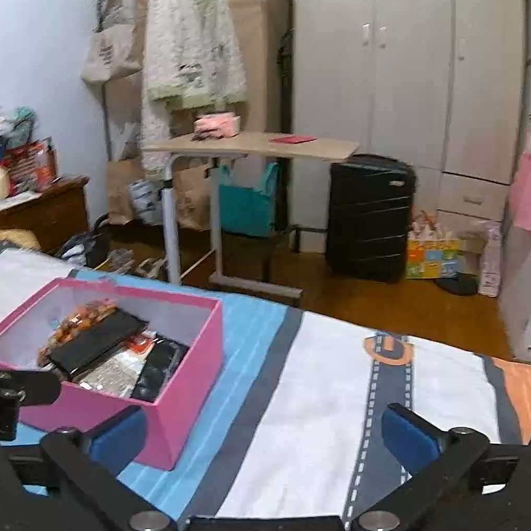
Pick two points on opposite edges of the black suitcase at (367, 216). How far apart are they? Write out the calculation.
True size ≈ 34.9 cm
Opposite edges: (328, 211), (410, 222)
Size in the image = √((410 − 328)² + (222 − 211)²) = 83 px
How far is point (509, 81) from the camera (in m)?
1.21
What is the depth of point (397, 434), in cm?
12.2
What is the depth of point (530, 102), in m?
1.17
